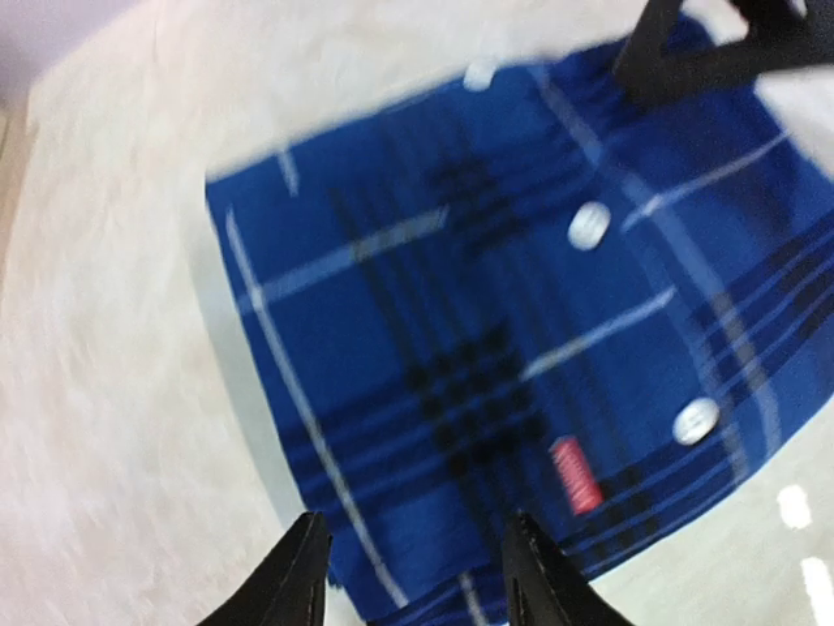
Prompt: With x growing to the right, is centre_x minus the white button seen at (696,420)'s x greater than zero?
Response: no

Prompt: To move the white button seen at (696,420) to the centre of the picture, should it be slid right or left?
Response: left

